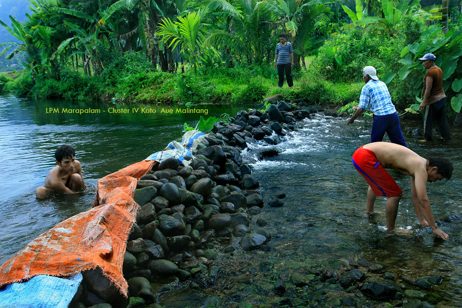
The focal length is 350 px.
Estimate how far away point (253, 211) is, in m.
4.930
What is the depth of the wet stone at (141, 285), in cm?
307.6
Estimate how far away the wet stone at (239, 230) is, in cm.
430.1
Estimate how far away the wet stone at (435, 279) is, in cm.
308.2
